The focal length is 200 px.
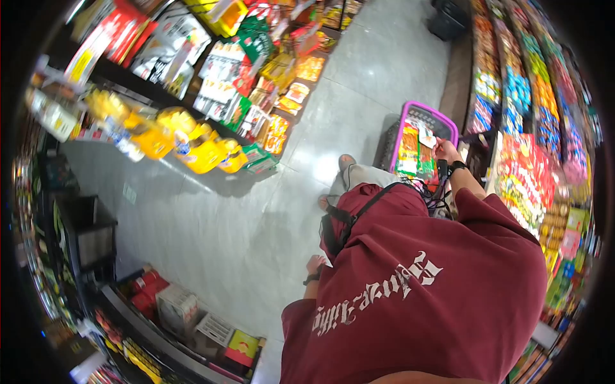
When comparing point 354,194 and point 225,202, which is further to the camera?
point 225,202

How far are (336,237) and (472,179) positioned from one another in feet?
1.357

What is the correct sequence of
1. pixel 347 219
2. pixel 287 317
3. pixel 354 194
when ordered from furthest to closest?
pixel 354 194 > pixel 347 219 > pixel 287 317

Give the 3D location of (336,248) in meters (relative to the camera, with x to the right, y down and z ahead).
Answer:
(0.075, 0.154, 0.507)

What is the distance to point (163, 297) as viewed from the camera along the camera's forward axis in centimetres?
122.4

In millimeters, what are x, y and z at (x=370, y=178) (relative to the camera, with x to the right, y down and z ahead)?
(207, -43, 634)

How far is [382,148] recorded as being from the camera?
1.293 metres

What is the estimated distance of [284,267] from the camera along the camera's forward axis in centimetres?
147.2

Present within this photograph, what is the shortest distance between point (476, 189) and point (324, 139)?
112.3cm

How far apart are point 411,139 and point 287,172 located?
2.895 ft

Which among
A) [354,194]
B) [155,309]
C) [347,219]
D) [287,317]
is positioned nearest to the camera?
[287,317]

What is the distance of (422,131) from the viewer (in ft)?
3.449

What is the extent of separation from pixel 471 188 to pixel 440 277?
341mm

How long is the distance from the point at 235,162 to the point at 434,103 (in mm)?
1545

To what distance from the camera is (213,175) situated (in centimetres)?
141.3

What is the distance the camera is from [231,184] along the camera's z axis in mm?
1427

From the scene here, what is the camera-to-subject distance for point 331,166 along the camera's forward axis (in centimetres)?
138.6

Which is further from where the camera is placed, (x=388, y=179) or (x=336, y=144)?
(x=336, y=144)

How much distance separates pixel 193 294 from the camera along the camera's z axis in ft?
4.670

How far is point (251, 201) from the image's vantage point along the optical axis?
56.67 inches

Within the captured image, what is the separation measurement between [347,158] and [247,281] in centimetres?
126.9

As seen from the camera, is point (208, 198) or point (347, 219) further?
point (208, 198)

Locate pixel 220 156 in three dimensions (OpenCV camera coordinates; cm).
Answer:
(-17.8, -7.1, 37.0)
